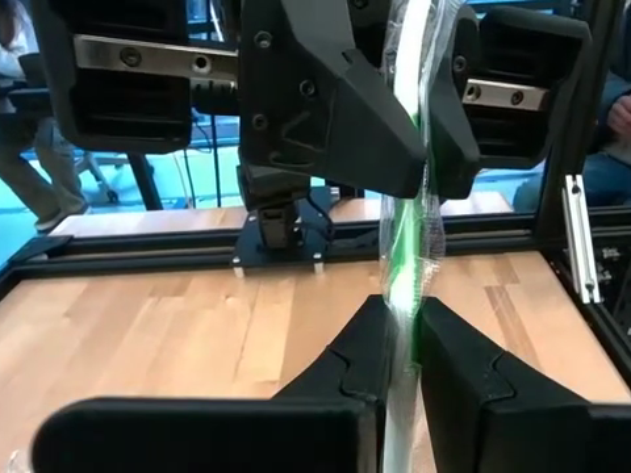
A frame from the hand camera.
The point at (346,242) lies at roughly 0.582 metres from the camera.
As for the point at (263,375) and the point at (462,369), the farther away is the point at (263,375).
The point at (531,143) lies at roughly 0.178 metres from the camera.
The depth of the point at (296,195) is 0.539 metres.
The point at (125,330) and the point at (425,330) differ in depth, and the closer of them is the point at (425,330).
